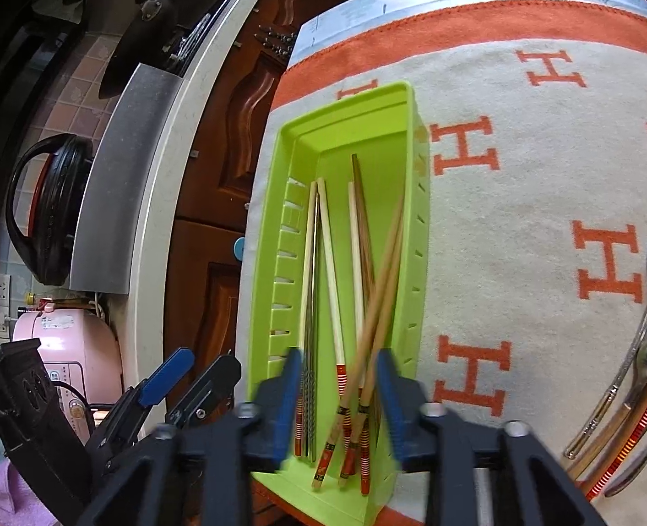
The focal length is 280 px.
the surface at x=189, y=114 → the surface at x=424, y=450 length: 42.3 cm.
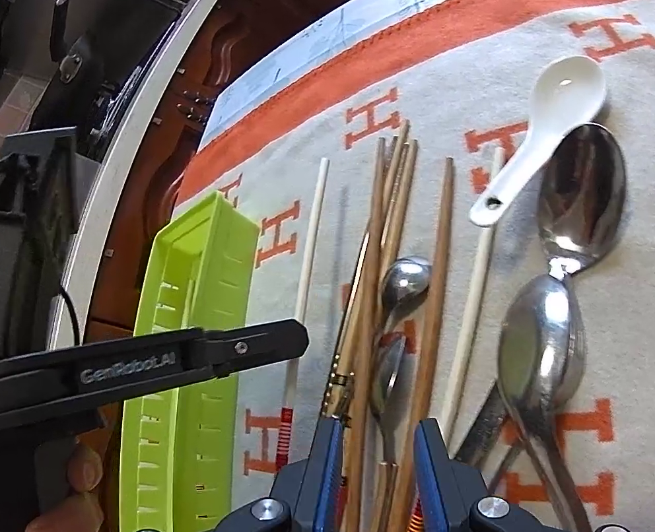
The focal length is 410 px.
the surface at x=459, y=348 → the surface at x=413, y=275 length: 4.6 cm.
